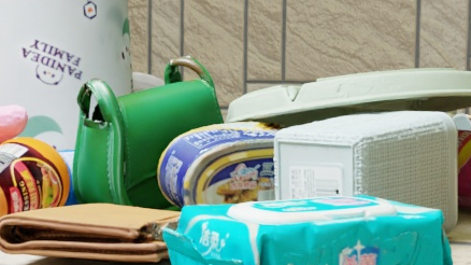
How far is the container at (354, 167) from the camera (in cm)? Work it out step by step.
Opposite edges: (274, 168), (457, 168)
Real span ≈ 13.0 cm
Span in pixels = 457 - 274 = 183 px
Focal length ≈ 990 px
Distance = focal length × real span / span in pixels = 990 × 13.0 / 183 = 70.3 cm
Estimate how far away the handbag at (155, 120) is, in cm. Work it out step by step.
Opposite edges: (169, 62), (169, 207)
Real span ≈ 11.4 cm
Span in pixels = 207 - 62 = 145 px
Distance = focal length × real span / span in pixels = 990 × 11.4 / 145 = 77.8 cm
